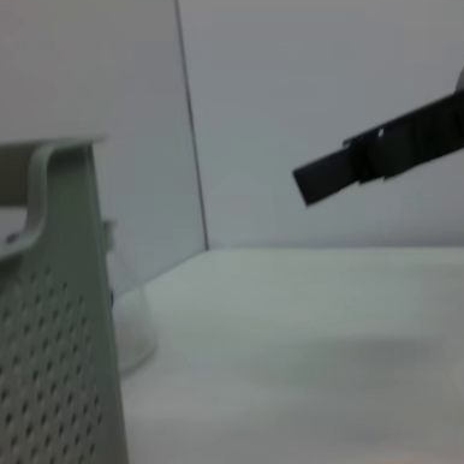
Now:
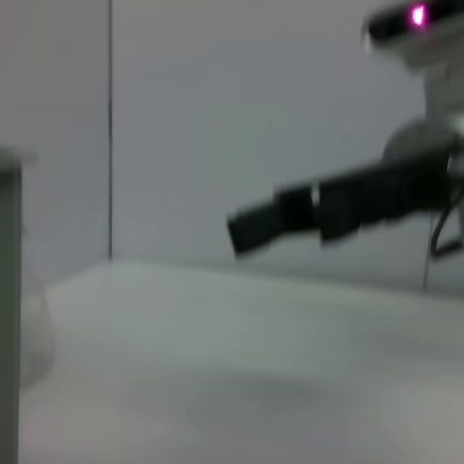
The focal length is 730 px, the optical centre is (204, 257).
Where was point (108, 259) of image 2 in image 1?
[205, 249]
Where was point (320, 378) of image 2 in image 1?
[424, 335]
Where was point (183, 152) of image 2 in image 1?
[264, 134]
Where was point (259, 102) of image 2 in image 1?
[334, 73]
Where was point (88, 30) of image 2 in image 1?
[158, 29]
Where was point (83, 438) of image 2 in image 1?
[189, 410]
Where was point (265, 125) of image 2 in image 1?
[343, 95]
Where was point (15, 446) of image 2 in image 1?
[120, 413]
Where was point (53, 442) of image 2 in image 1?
[161, 416]
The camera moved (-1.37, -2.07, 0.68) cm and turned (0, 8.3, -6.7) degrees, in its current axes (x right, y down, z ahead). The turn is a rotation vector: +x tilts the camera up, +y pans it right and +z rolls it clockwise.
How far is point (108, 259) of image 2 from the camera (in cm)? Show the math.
In image 1: (205, 249)
Lens distortion: small
With the camera's turn undone = (205, 249) rotated by (0, -8.3, 6.7) degrees = (100, 243)
Shift in y = 243 − 259 = -16 px
Pixels from centre = 243 − 257 = -14 px
Depth = (focal length × move down − pixels from centre × move ahead) ÷ shift = (730 × (-2.07) − (-14) × 0.68) ÷ (-16) = (-1511.1 − (-9.52)) ÷ (-16) = -1501.58 ÷ (-16) = 93.8 cm
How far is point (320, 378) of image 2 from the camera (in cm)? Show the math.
In image 1: (424, 335)
Lens distortion: small
With the camera's turn undone = (424, 335) rotated by (0, -8.3, 6.7) degrees = (303, 351)
Shift in y = 351 − 378 = -27 px
Pixels from centre = 351 − 257 = 94 px
Depth = (focal length × move down − pixels from centre × move ahead) ÷ shift = (730 × (-2.07) − 94 × 0.68) ÷ (-27) = (-1511.1 − 63.92) ÷ (-27) = -1575.02 ÷ (-27) = 58.3 cm
